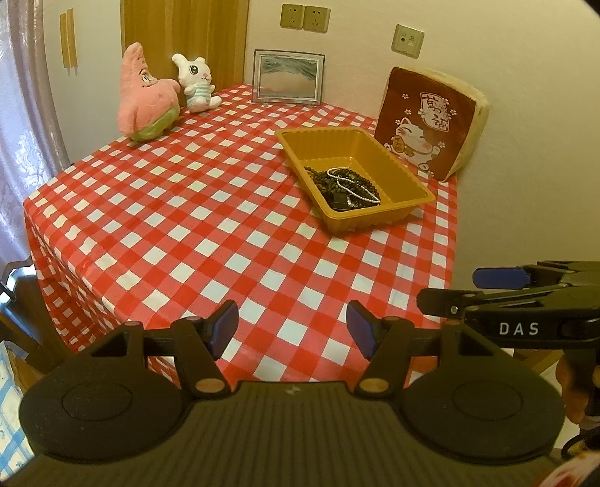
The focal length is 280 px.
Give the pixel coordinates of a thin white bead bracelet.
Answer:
(356, 191)

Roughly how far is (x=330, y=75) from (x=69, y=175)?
2.657ft

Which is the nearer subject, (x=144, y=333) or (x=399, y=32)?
(x=144, y=333)

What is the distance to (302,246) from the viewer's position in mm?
412

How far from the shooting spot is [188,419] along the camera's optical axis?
0.047 meters

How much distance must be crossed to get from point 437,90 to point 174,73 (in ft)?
2.270

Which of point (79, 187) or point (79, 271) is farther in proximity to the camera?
point (79, 187)

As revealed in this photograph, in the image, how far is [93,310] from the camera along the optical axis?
1.366ft

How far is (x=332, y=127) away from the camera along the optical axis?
57.5cm

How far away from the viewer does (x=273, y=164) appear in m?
0.561

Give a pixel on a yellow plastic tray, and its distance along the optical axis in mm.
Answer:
[409, 176], 476 mm

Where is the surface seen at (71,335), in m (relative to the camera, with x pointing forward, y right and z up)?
(0.615, -0.677, -0.302)

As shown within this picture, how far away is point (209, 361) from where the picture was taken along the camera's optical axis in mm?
70

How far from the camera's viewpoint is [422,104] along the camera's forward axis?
1.814ft

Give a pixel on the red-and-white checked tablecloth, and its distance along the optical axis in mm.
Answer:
(210, 232), 409 mm

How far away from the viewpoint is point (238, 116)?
2.364 feet

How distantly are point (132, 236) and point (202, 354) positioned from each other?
379mm

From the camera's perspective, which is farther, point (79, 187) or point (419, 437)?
point (79, 187)

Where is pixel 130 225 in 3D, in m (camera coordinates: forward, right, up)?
(0.396, -0.261, 0.019)

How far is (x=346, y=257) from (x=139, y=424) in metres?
0.380
